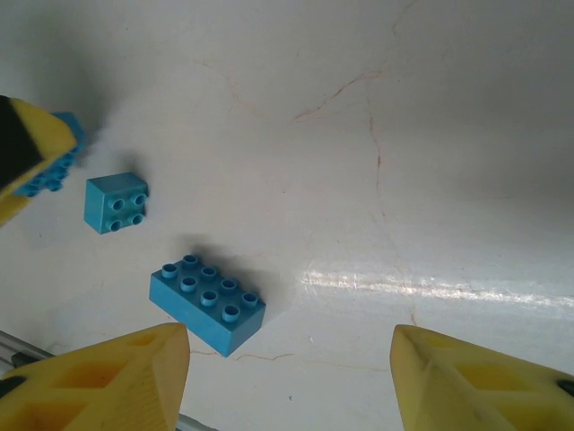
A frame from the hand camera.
How distant is the blue lego at (x=221, y=313) from the gripper fingertips (mm)?
About 100 millimetres

